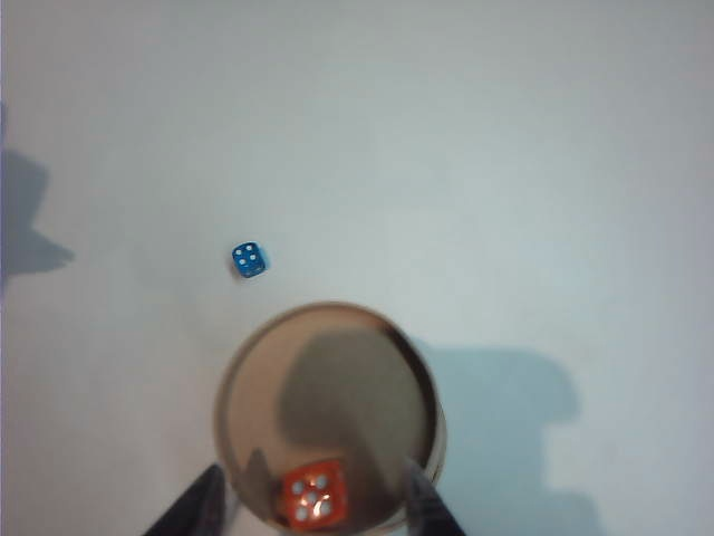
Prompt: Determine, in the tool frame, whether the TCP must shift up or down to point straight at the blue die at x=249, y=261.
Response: It's down.

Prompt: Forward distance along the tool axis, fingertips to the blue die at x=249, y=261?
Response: Looks like 12.6 centimetres.

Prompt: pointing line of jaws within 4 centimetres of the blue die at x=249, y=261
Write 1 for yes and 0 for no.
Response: 0

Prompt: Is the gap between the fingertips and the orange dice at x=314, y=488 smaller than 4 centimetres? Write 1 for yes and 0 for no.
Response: 1

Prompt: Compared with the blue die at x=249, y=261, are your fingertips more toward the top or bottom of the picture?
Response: The fingertips are closer to the bottom edge than the blue die at x=249, y=261.

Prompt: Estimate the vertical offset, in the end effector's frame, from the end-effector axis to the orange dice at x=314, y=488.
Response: Shift 2.4 centimetres down.

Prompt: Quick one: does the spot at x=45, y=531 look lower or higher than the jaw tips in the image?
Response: The spot at x=45, y=531 is lower in the image.

